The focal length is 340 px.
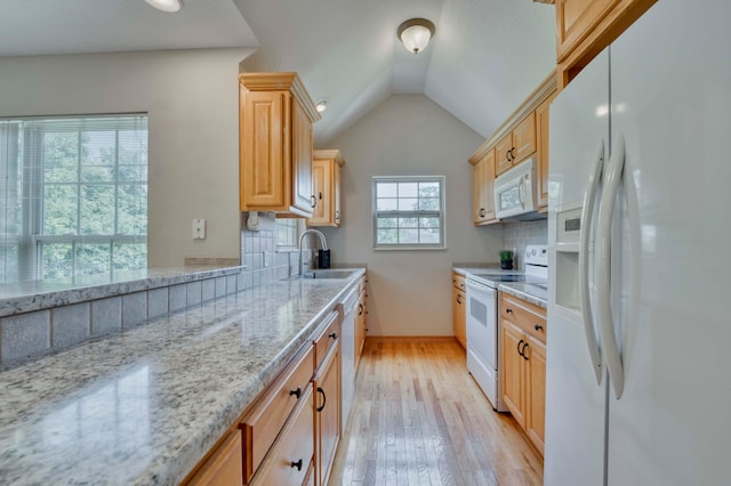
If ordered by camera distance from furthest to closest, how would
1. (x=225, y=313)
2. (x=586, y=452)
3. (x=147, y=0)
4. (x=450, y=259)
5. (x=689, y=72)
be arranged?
(x=450, y=259), (x=147, y=0), (x=225, y=313), (x=586, y=452), (x=689, y=72)

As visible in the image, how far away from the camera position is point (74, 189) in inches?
88.9

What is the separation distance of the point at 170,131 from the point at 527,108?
7.87 ft

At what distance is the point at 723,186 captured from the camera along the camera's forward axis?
61 centimetres

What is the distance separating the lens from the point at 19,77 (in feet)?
6.76

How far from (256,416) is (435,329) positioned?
3.61 m

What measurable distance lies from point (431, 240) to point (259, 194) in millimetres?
2648

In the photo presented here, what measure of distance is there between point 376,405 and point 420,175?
2711mm

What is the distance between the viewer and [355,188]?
13.7 feet

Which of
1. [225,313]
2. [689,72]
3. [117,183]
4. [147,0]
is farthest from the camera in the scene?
[117,183]

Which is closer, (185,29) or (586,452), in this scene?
(586,452)

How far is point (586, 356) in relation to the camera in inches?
40.4

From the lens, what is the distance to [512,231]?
12.4ft

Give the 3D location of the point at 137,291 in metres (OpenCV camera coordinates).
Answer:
(-0.77, 0.16, 1.14)

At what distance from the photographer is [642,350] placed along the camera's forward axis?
0.78m

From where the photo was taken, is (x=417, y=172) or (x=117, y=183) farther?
(x=417, y=172)

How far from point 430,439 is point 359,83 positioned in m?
3.04

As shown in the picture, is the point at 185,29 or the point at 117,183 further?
the point at 117,183

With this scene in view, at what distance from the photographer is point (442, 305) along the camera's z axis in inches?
161

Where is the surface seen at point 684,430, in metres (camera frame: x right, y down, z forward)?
(0.64, 0.38, 0.68)

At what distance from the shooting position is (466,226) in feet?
13.4

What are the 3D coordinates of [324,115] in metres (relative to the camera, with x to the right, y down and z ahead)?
(-0.41, -1.28, 3.38)

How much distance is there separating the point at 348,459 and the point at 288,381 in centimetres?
121
